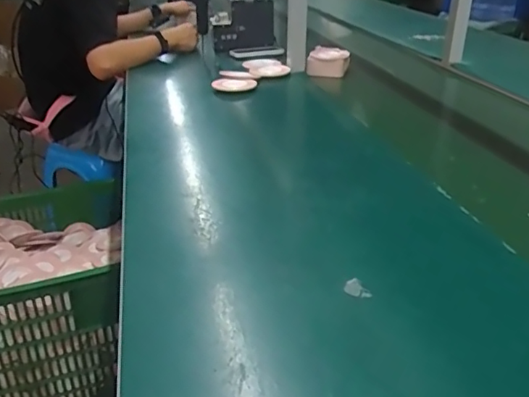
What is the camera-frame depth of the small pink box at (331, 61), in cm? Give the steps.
Edges: (306, 61), (349, 61)
Real span across the view ≈ 11.5 cm
Apparent span = 349 − 306 = 43 px
Focal length ≈ 520 px
Depth = focal length × real span ÷ apparent span = 520 × 11.5 ÷ 43 = 139.1 cm
